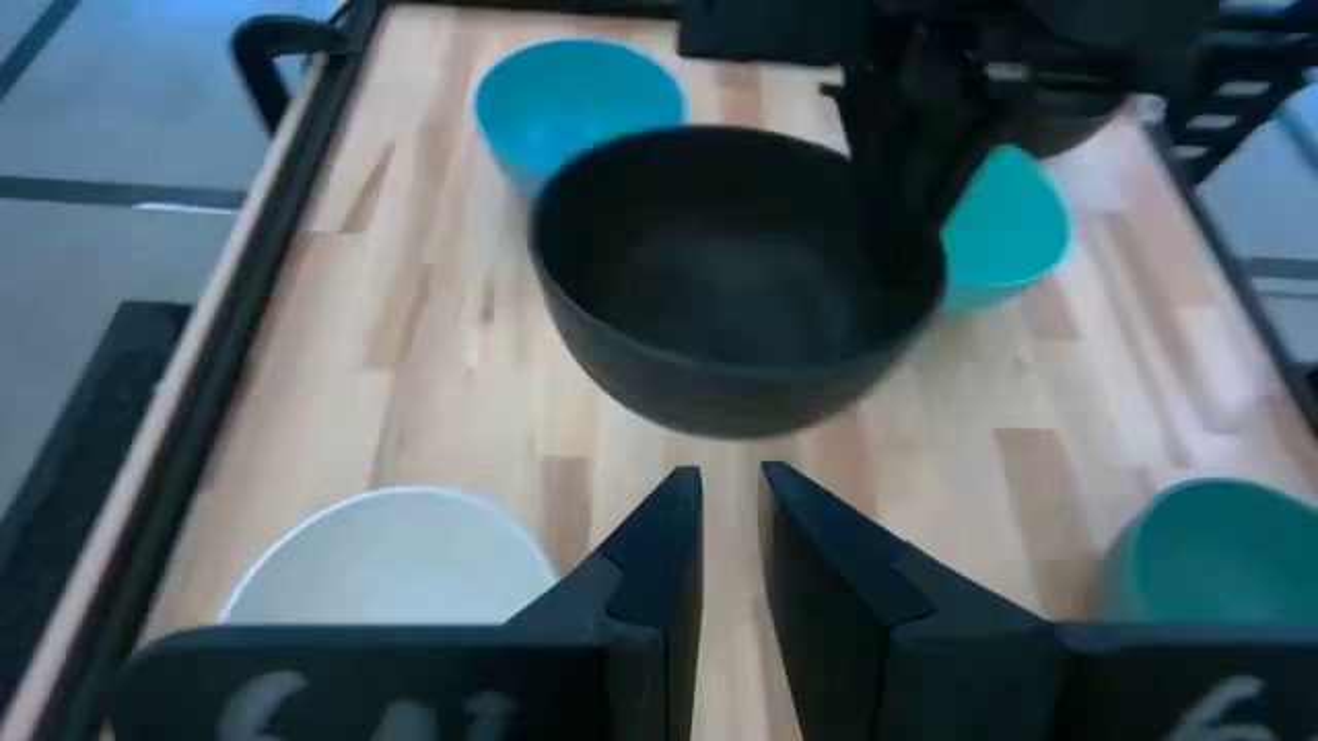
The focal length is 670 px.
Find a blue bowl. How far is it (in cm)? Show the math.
Location: (573, 91)
Edge pixels: (486, 142), (651, 61)
Span in pixels = √((651 − 486)² + (142 − 61)²) = 184 px
Physical span ≈ 14.0 cm
Distance from the camera = focal length × physical span / span in pixels = 670 × 14.0 / 184 = 51.0 cm
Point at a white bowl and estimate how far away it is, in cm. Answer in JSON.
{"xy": [414, 556], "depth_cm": 33.8}
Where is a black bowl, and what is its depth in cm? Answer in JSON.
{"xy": [738, 311], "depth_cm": 27.2}
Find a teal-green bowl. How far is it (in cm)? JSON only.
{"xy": [1216, 556], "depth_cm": 37.9}
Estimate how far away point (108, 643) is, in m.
0.328
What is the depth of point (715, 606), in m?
0.372
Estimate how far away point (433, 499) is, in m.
0.320
